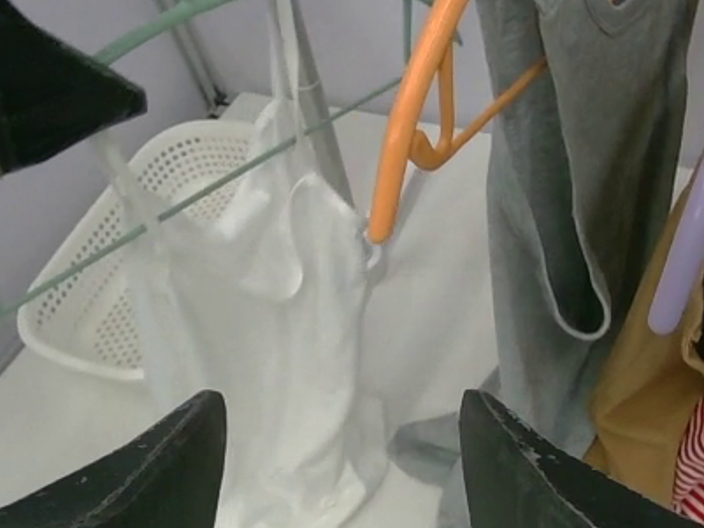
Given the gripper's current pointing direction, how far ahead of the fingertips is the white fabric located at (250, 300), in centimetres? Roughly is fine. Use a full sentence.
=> The fingertips would come level with the white fabric located at (250, 300) after a forward move of 23 cm.
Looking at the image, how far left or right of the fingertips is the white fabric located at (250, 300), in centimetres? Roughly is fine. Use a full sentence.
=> In the left-right direction, the white fabric located at (250, 300) is displaced from the claw by 7 cm to the left.
